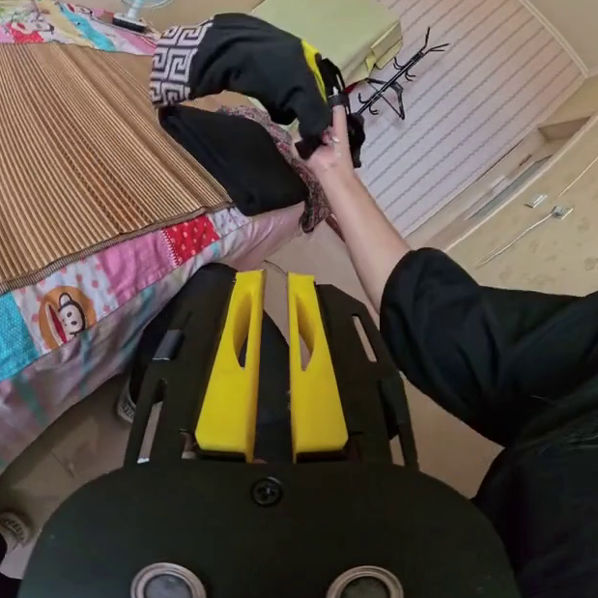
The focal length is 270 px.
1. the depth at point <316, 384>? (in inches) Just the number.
3.1
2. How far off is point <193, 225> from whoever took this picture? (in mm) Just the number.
468
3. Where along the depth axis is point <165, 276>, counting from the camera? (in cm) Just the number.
38.0
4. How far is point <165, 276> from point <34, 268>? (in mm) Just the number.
190
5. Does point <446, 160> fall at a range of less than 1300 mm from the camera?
No
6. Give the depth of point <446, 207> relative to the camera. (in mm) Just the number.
2470
